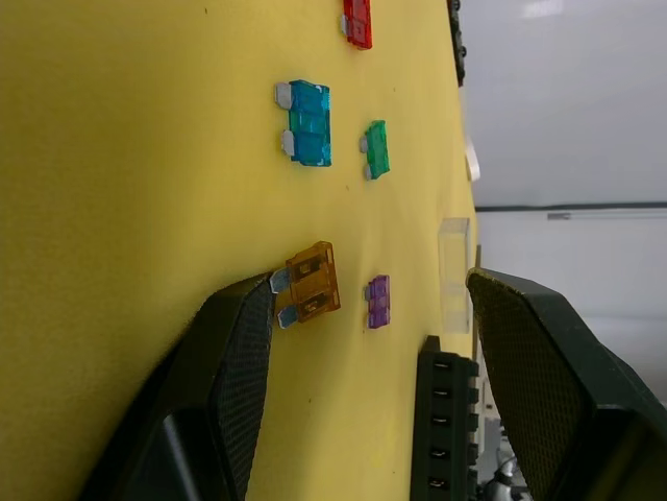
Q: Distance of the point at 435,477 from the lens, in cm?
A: 21.4cm
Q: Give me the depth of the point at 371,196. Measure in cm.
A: 15.7cm
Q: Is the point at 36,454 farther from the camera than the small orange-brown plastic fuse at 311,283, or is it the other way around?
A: the small orange-brown plastic fuse at 311,283
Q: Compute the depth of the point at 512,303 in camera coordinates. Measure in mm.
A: 74mm
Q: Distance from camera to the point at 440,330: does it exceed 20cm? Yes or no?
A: yes
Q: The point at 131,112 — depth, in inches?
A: 2.4in
